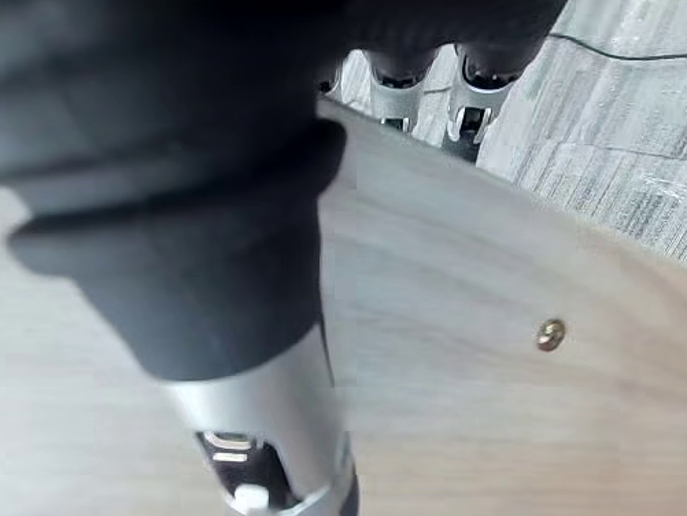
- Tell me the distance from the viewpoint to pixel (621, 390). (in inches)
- 4.6 inches
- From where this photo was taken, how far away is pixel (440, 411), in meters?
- 0.104 meters
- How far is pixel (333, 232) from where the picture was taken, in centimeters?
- 8.2 centimeters
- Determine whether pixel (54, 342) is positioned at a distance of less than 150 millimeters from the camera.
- yes
